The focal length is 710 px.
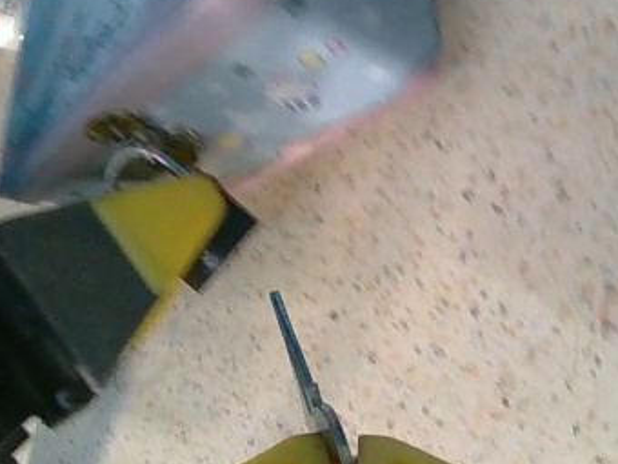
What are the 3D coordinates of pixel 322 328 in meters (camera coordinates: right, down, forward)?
(0.005, 0.035, 0.260)

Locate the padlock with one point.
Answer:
(219, 242)

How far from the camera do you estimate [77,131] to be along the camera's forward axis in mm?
221

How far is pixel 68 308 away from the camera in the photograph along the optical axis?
213 mm

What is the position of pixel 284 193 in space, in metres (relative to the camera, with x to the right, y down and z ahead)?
(-0.010, -0.015, 0.285)

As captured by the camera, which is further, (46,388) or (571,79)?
(46,388)

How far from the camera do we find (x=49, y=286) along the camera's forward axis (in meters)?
0.21

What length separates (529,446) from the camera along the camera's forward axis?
190 millimetres

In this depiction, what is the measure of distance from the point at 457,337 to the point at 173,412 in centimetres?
17.3

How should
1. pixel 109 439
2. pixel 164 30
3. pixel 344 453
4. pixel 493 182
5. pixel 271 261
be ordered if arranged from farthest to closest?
pixel 109 439, pixel 271 261, pixel 493 182, pixel 164 30, pixel 344 453

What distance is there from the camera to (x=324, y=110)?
8.70 inches

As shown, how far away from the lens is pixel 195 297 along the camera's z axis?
13.11 inches

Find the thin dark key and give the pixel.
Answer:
[304,373]

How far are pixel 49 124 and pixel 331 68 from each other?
9.6cm

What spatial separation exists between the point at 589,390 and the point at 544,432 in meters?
0.02

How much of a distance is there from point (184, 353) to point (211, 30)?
19.2cm

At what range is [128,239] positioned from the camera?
21.1cm

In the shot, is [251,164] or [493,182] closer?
[493,182]

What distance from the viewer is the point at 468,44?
218 millimetres
